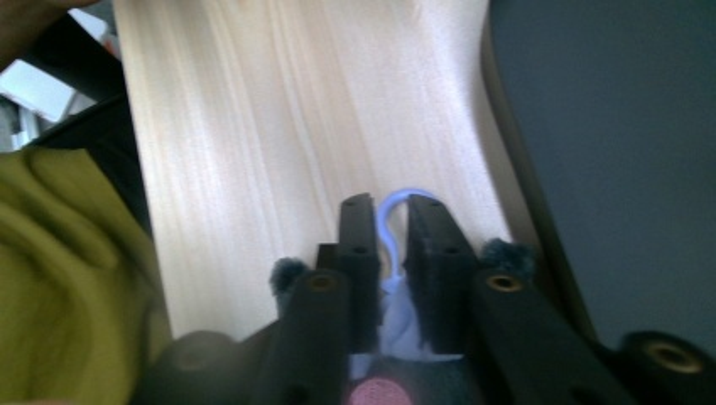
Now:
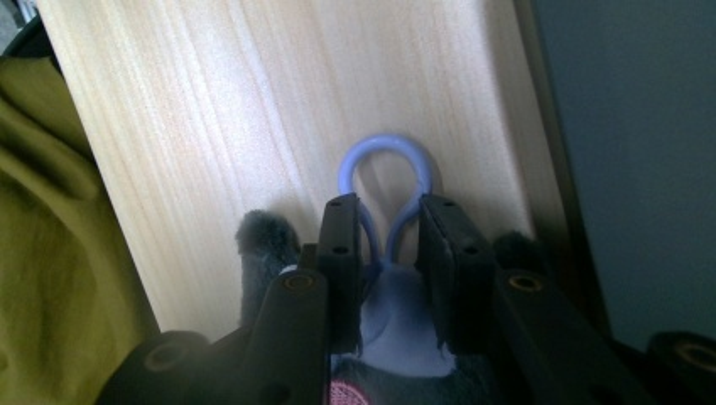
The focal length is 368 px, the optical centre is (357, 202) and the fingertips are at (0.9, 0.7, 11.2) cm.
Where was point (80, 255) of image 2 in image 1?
[79, 329]
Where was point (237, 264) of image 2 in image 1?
[271, 305]
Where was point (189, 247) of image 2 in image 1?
[227, 291]
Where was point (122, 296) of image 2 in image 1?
[123, 365]
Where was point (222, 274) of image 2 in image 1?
[256, 314]
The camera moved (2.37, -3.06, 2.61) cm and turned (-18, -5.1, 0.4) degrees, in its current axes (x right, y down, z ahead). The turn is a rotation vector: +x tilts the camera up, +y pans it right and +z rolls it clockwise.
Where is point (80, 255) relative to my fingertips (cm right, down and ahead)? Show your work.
Match in image 1: (79, 329)
Lens distortion: small
Without the rotation = (79, 329) rotated by (18, 5.1, -0.4) degrees = (141, 207)
Shift in x = 141 - 80 = 61 px
Pixels from centre = 141 - 357 = -216 px
Depth = (focal length * move right - pixels from centre * move ahead) / shift = (368 * 2.37 - (-216) * 2.61) / 61 = (872.16 - (-563.76)) / 61 = 1435.92 / 61 = 23.5 cm
Right of the camera: about -17.9 cm
Down from the camera: about 3.5 cm
Offset = (right, down, depth) - fingertips = (-17.9, 3.5, 23.5) - (0.9, 0.7, 11.2) = (-18.8, 2.8, 12.3) cm
Between the fingers? no
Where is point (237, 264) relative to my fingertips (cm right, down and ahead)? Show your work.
Match in image 1: (271, 305)
Lens distortion: small
Without the rotation = (271, 305) rotated by (18, 5.1, -0.4) degrees = (308, 187)
Shift in y = 187 - 264 = -77 px
Pixels from centre = 187 - 202 = -15 px
Depth = (focal length * move down - pixels from centre * move ahead) / shift = (368 * (-3.06) - (-15) * 2.61) / (-77) = (-1126.08 - (-39.15)) / (-77) = -1086.93 / (-77) = 14.1 cm
Right of the camera = (x - centre x) * depth / focal length = (237 - 357) * 14.1 / 368 = -4.6 cm
Down from the camera = (y - centre y) * depth / focal length = (264 - 202) * 14.1 / 368 = 2.4 cm
Offset = (right, down, depth) - fingertips = (-4.6, 2.4, 14.1) - (0.9, 0.7, 11.2) = (-5.5, 1.7, 2.9) cm
Between the fingers? no
